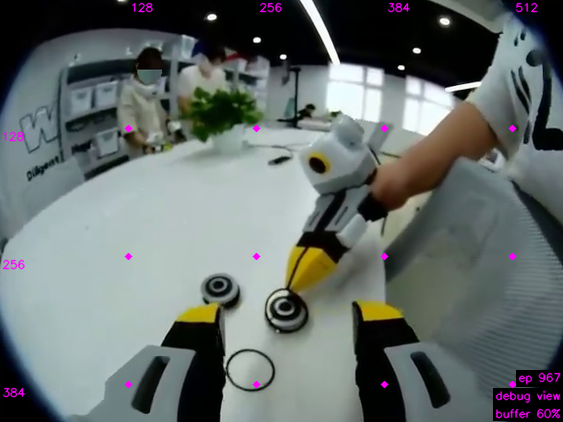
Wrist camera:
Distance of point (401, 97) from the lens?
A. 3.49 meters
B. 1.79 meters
A

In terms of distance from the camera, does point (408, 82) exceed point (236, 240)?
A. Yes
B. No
A

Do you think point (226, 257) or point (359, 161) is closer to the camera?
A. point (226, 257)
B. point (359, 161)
B

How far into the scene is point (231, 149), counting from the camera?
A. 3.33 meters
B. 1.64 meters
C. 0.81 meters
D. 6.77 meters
C

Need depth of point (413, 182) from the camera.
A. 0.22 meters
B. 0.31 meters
A

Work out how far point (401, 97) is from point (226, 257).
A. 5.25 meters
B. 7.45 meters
A

